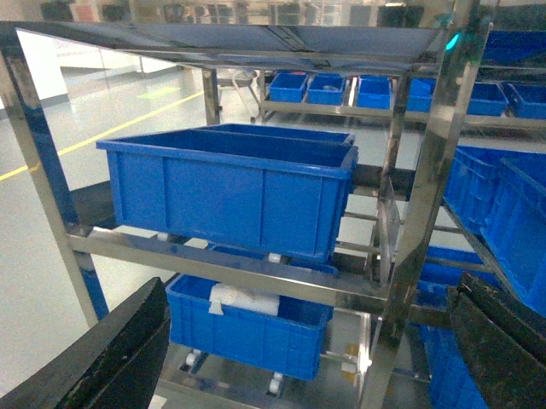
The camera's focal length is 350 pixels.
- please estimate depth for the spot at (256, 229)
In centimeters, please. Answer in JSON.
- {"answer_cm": 61.6}
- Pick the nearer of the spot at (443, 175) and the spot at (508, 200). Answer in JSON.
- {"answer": "spot at (443, 175)"}
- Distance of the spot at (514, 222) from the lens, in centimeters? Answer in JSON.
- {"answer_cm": 59.2}
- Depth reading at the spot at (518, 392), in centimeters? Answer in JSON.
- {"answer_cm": 7.3}
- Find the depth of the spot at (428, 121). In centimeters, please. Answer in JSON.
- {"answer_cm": 39.3}
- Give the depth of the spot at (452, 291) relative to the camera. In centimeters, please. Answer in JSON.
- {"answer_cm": 10.4}
